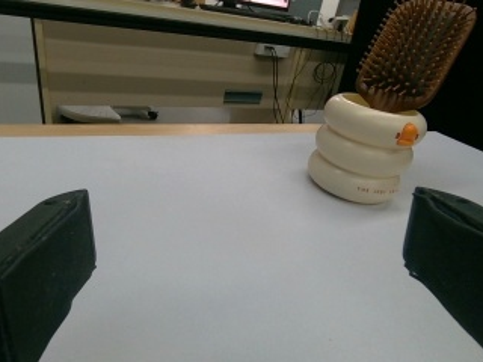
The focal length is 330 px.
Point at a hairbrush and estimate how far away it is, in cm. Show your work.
Pixel: (424, 30)
Endpoints: (378, 32), (448, 71)
Apparent size = √((448 − 378)² + (71 − 32)²) = 80 px
Actual size ≈ 8.0 cm
Distance = focal length × actual size ÷ apparent size = 330 × 8.0 ÷ 80 = 33.0 cm
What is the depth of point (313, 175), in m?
0.370
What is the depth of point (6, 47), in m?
1.140
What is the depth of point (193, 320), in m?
0.196
